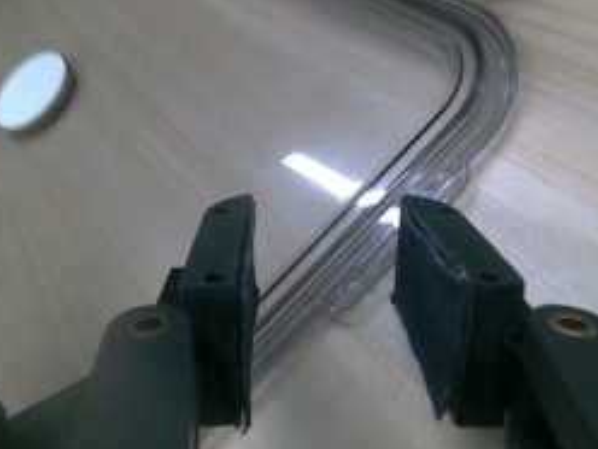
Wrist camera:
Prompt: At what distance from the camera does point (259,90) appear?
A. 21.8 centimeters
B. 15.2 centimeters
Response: B

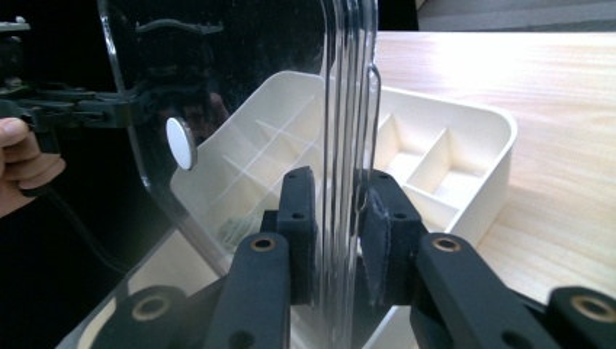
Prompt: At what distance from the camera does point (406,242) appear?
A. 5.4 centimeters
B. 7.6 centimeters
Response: B

